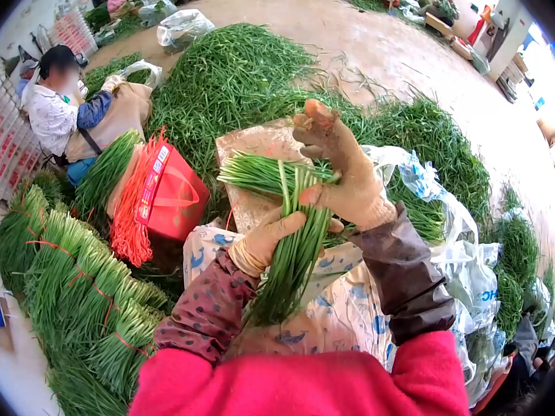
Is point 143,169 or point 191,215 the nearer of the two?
point 143,169

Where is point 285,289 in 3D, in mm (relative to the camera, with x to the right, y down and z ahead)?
(13, 134, 331)

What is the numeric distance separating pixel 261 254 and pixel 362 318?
0.282 meters

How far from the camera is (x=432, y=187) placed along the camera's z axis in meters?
0.792

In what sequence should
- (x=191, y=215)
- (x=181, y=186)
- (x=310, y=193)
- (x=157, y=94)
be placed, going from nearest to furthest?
(x=310, y=193), (x=181, y=186), (x=191, y=215), (x=157, y=94)

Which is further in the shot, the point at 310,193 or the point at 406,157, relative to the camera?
the point at 406,157

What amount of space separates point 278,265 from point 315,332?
14.4 cm

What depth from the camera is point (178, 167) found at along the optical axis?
0.676 meters

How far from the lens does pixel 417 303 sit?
0.222 meters

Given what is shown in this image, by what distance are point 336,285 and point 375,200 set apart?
28.1 cm

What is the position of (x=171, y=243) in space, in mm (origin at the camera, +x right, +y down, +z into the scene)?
(-524, 176, 950)

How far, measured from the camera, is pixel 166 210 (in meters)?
0.657

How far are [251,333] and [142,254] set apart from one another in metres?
0.402

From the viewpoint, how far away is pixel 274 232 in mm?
278

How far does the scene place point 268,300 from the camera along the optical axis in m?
0.336

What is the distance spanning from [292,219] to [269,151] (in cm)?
55.6

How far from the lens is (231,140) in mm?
787

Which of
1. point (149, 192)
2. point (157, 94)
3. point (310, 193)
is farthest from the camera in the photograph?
point (157, 94)

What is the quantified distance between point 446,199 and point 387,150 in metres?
0.358

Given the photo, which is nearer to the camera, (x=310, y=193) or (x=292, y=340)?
(x=310, y=193)

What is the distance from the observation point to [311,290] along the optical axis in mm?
548

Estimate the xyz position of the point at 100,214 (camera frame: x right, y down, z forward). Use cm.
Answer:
(-77.2, 2.7, 69.1)

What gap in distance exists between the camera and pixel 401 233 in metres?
0.235
